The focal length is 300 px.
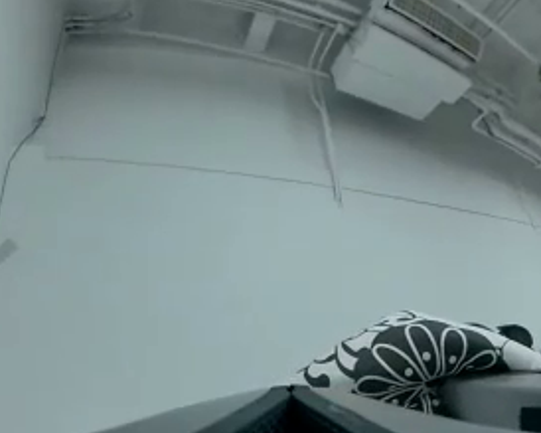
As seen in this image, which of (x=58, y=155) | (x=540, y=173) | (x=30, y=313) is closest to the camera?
(x=30, y=313)

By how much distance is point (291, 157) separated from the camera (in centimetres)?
138.7

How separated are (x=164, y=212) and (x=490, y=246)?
6.204 ft

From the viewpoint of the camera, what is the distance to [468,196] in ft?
5.44

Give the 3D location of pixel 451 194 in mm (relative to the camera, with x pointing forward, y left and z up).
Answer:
(1617, -1076, 147)

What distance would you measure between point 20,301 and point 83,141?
0.70 m

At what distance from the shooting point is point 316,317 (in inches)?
48.95

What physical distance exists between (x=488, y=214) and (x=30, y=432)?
2.66 meters

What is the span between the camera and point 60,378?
0.93 metres

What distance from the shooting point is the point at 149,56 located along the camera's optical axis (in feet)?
4.34

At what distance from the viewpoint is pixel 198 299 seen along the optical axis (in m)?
1.14

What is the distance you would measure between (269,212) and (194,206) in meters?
0.32

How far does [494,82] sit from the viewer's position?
1979mm

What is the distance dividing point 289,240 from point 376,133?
0.80 metres

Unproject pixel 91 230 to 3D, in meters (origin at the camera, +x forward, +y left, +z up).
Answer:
(1.094, 0.711, -0.045)

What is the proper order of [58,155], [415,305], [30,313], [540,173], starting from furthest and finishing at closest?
[540,173], [415,305], [58,155], [30,313]

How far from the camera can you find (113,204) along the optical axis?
113.7 centimetres

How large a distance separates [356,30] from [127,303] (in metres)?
1.88

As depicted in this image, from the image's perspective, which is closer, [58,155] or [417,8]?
[58,155]

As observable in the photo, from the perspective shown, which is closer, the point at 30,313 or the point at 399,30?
the point at 30,313

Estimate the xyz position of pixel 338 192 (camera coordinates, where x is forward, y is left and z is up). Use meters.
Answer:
(1.410, -0.326, 0.117)

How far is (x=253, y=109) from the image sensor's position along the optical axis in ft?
4.58
